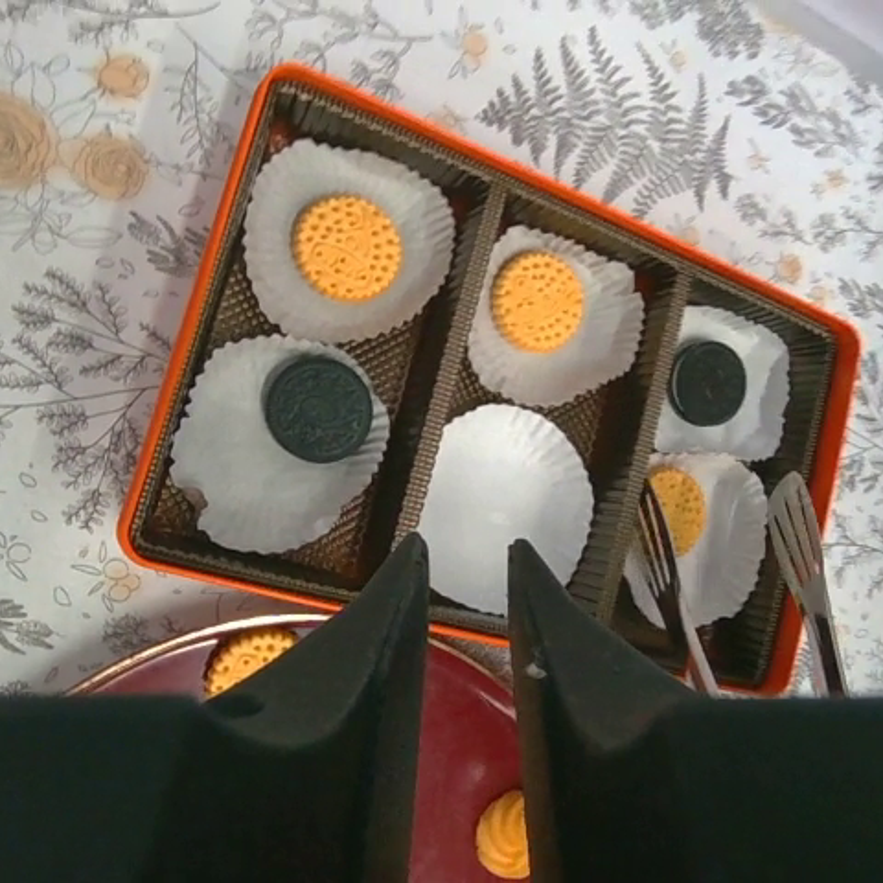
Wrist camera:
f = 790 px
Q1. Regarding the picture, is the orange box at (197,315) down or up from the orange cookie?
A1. up

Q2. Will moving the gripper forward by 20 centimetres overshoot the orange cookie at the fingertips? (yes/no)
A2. yes

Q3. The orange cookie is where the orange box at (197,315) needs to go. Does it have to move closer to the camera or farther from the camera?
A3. farther

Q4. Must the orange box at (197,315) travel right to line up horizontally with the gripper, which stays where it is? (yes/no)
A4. yes

